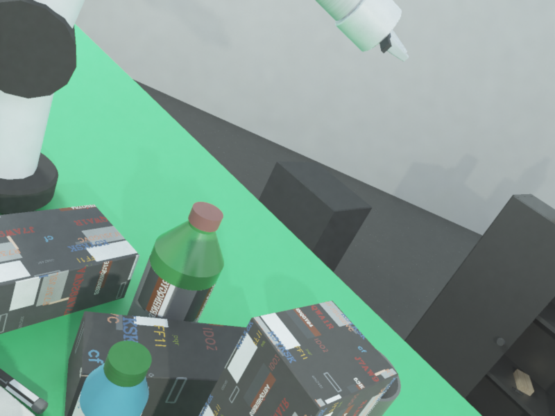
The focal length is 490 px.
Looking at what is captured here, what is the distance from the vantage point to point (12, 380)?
1.325ft

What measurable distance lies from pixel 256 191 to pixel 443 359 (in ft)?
4.891

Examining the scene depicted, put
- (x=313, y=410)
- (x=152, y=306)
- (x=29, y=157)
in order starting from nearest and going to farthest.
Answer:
1. (x=313, y=410)
2. (x=152, y=306)
3. (x=29, y=157)

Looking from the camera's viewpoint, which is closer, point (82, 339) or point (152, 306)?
point (82, 339)

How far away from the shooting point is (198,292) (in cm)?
45.9

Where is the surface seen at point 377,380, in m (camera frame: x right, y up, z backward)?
(0.058, -0.101, -0.286)

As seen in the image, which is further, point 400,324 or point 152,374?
point 400,324

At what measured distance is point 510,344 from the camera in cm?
171.6

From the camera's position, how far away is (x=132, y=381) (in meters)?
0.334

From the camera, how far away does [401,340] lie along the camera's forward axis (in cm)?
70.9

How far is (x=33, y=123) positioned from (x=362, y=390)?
18.90 inches

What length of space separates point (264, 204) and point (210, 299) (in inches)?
61.87

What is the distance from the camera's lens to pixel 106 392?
33.5 cm

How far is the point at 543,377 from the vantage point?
1843 millimetres

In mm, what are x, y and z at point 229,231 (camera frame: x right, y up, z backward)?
(-75, -36, -764)

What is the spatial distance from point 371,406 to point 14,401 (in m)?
0.276

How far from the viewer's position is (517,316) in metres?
1.697
